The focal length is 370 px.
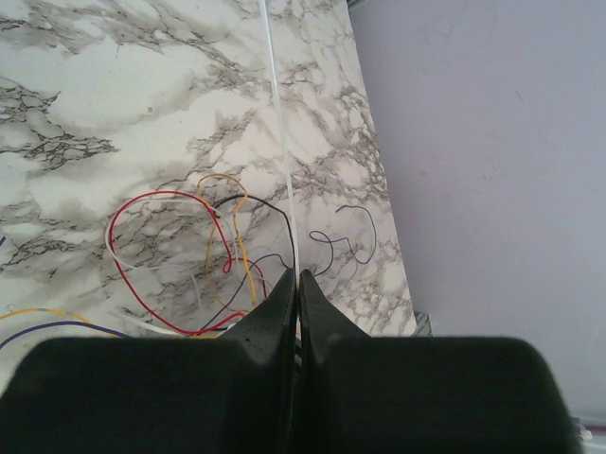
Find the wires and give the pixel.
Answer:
[166, 192]

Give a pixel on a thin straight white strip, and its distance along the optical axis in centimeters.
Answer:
(279, 113), 50.3 centimeters

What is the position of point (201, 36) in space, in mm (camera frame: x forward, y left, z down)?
(411, 113, -215)

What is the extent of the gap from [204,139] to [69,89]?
0.13 metres

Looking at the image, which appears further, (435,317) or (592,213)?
(435,317)

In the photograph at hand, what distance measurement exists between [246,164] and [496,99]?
0.54 meters

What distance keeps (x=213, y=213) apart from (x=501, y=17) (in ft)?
2.15

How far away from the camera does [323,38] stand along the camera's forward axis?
641 millimetres

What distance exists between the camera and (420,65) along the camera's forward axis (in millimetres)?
767

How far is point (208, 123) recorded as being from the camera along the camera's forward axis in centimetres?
40.1

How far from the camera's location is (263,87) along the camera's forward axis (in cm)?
48.9

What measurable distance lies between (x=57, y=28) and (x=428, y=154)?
68.1cm

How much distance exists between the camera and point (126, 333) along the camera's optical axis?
0.30m

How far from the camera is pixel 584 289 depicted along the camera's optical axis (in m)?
0.67

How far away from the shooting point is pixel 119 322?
0.29 meters

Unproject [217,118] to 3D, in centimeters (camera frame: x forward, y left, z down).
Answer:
(41.3, 9.5, -12.2)

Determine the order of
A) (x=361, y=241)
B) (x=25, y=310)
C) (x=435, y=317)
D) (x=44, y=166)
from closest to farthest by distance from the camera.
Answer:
(x=25, y=310)
(x=44, y=166)
(x=361, y=241)
(x=435, y=317)

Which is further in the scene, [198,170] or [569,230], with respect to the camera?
[569,230]

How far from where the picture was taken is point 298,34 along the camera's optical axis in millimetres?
579
